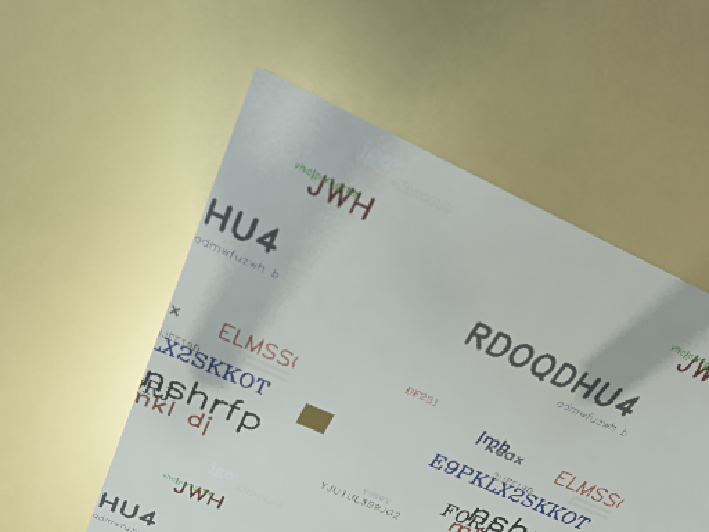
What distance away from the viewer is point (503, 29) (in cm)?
10.1

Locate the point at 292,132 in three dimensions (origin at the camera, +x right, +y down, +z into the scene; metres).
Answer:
(-0.014, -0.031, 0.111)

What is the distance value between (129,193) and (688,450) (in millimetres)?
169

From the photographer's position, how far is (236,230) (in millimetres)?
121

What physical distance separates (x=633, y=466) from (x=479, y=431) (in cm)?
4.7

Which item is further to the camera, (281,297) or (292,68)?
(281,297)

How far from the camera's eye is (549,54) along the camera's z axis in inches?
4.04

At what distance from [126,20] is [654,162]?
12.3 cm

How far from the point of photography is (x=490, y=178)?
0.370ft

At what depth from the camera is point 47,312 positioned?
13.3cm

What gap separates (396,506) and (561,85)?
12.8cm

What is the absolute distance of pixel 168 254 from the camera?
0.124 m

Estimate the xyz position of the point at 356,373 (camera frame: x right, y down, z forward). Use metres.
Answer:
(0.001, 0.030, 0.134)

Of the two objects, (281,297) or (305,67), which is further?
(281,297)

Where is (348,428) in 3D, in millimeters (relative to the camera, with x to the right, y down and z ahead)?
(-2, 48, 141)

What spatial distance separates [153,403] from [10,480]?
0.062m

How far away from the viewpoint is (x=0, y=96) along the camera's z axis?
11.2 cm

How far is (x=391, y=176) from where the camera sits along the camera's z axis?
0.114m

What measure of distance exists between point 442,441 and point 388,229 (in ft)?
0.220

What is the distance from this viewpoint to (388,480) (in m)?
0.147
